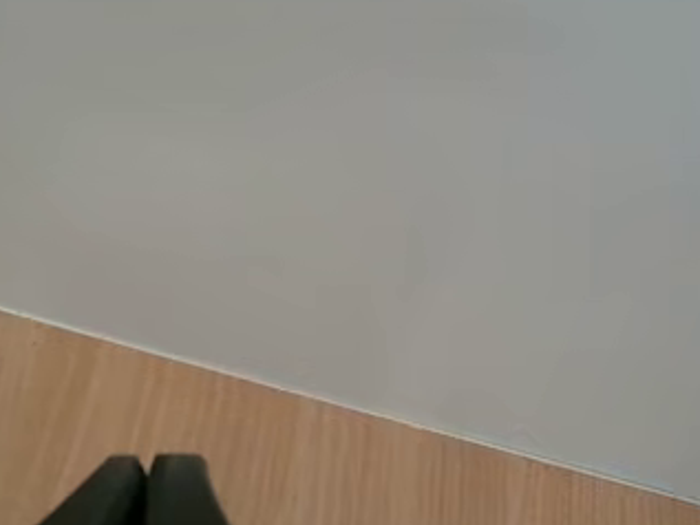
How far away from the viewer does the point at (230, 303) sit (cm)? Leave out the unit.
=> 30.5
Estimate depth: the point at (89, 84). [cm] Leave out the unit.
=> 23.6
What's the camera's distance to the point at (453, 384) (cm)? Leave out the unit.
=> 32.2
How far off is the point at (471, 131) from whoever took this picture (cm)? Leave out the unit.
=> 23.1
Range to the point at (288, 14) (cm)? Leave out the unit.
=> 21.1
